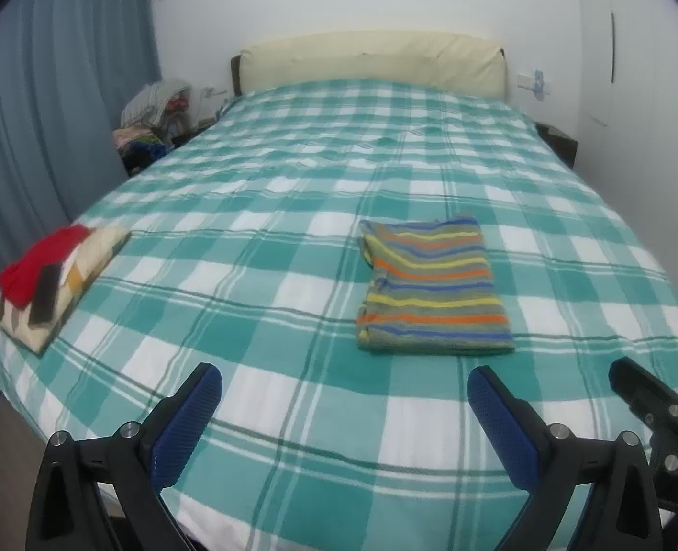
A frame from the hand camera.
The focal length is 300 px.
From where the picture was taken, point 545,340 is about 30.2 centimeters away.
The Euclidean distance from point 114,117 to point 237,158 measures 152.4 centimeters.
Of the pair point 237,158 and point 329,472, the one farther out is point 237,158.
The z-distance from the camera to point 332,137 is 104.2 centimeters.
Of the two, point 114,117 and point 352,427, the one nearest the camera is point 352,427.
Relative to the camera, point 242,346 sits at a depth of 34.7 centimeters.
